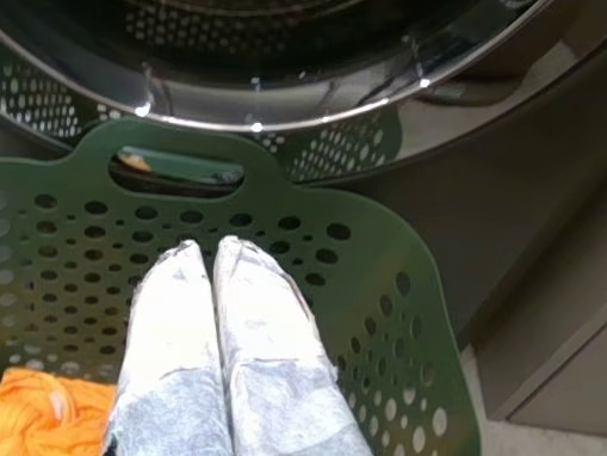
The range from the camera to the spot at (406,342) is 604mm.
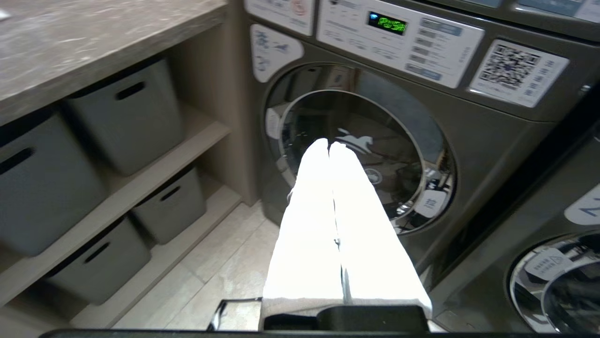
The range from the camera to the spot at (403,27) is 491mm.
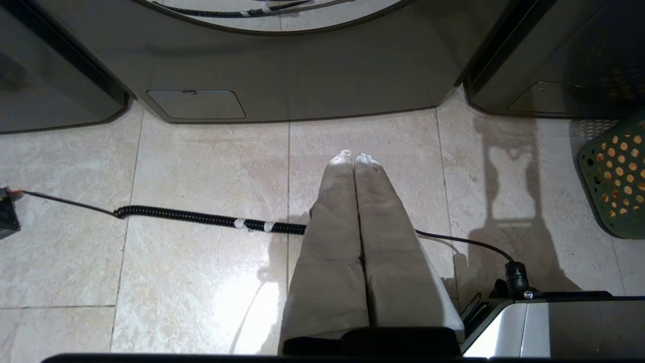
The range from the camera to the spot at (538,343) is 391mm.
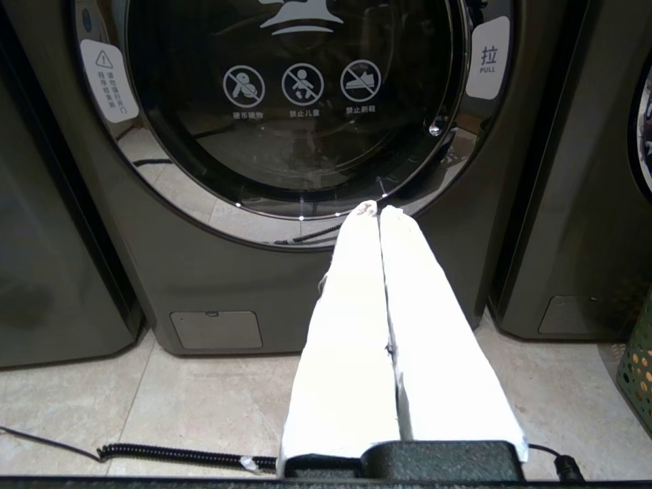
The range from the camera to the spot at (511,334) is 918mm.
